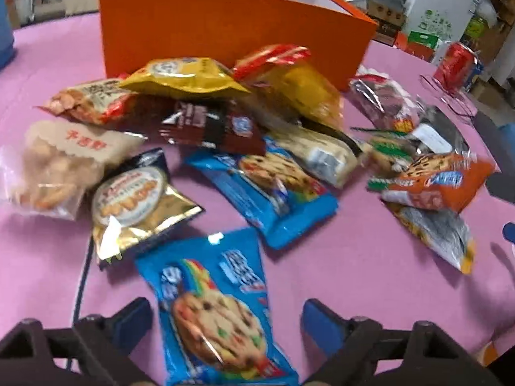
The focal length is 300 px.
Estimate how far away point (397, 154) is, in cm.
23.7
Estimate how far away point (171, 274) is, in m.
0.15
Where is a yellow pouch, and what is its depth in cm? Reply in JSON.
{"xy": [180, 78], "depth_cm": 18.6}
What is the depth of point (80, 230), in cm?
17.7
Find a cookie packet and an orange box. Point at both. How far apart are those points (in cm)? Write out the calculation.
Cookie packet: at (206, 283), depth ≈ 14.2 cm
Orange box: at (222, 15), depth ≈ 22.1 cm
Gap across the image ≈ 22.2 cm
Depth gap = 22.1 − 14.2 = 7.9 cm
Distance = √(gap across the image² + depth gap²) = √(22.2² + 7.9²) = 23.6 cm
